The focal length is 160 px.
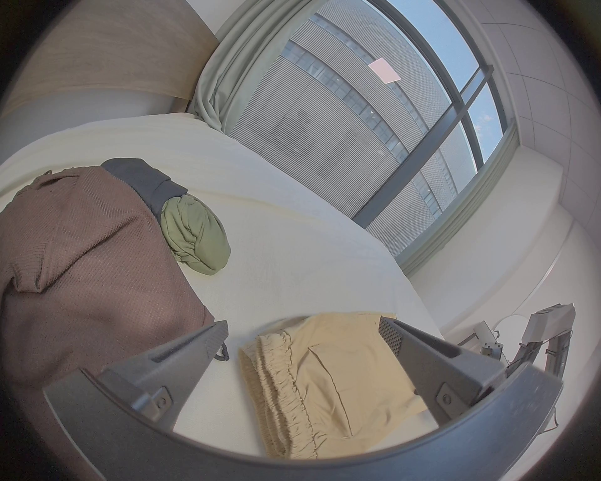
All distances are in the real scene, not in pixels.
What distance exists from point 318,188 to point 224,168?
3.137 feet

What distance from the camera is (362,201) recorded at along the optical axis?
1435mm

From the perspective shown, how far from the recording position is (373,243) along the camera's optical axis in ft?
3.918

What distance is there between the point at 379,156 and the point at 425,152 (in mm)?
437

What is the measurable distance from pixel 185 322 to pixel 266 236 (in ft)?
0.795

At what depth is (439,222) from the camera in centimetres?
139.8

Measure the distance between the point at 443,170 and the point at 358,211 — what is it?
0.994 m

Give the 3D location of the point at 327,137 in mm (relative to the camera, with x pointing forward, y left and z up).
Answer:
(1065, -202, 758)

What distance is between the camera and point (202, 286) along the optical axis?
0.614ft

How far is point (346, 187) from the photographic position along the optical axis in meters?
1.331

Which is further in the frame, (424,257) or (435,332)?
(424,257)

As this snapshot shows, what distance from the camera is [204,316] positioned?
0.507 feet

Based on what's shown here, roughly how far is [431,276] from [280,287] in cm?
214.0

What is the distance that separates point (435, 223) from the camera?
1431 millimetres

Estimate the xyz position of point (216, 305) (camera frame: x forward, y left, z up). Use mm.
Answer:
(181, 105, -81)

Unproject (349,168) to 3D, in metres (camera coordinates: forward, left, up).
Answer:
(1.230, -0.398, 0.594)

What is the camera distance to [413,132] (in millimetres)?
1071

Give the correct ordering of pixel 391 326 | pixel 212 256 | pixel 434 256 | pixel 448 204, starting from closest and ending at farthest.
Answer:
1. pixel 391 326
2. pixel 212 256
3. pixel 448 204
4. pixel 434 256

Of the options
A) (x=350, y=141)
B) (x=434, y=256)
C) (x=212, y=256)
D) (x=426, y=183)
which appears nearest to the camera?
(x=212, y=256)

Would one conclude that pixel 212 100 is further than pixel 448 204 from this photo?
No

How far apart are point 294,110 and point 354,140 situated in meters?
0.503

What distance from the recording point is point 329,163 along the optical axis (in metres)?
1.186
